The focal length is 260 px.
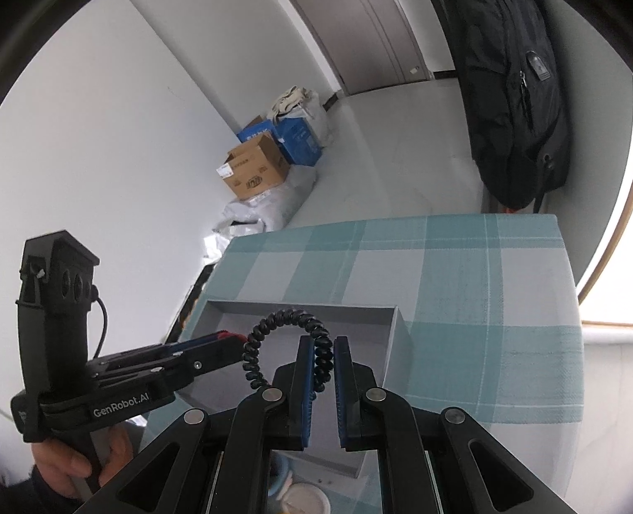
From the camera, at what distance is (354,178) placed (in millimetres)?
1133

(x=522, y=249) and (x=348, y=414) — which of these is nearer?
(x=348, y=414)

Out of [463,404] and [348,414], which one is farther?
[463,404]

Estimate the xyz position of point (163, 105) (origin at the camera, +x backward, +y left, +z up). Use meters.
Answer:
(-0.856, 0.690, 0.703)

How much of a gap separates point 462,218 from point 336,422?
21.8cm

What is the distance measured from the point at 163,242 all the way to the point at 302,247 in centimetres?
90.2

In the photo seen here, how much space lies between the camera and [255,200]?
1.147 metres

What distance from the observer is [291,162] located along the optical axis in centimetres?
127.0

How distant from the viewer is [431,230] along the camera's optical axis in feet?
0.766

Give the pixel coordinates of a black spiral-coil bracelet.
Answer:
[291,317]

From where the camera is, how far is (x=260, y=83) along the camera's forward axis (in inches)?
53.34

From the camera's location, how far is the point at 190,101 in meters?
0.965

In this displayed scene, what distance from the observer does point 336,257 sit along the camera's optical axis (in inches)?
10.64

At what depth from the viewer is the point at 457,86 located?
1421mm

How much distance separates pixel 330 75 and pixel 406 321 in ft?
8.271

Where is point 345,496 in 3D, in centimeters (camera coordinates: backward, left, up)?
(-11.7, -1.9, -16.3)

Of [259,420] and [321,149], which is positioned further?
[321,149]

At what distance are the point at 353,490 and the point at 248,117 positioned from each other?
161.3 cm
